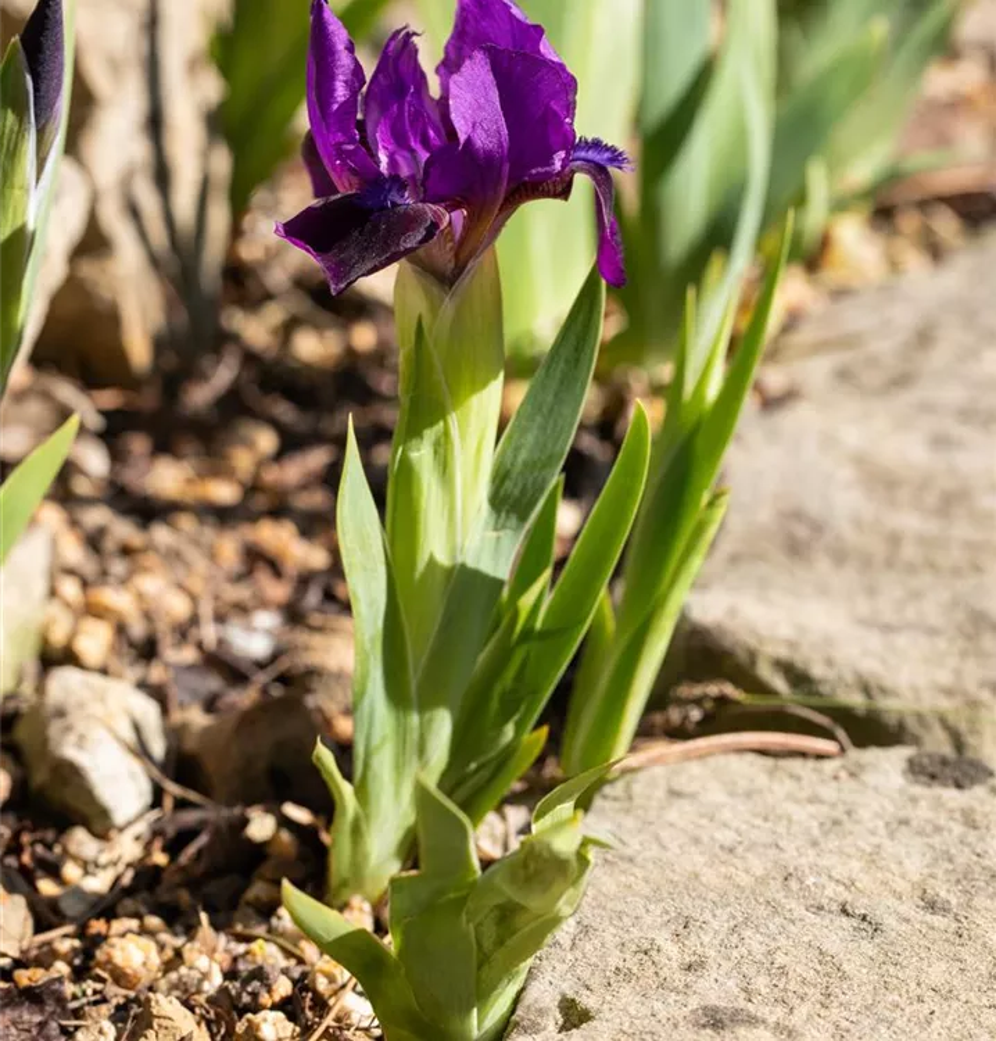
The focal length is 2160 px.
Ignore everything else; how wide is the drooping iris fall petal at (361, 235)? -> 17 mm
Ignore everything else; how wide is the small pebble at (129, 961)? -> 14 mm
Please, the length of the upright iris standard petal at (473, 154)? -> 43 mm
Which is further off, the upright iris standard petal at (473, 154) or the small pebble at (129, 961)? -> the small pebble
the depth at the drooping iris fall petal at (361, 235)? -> 438 mm
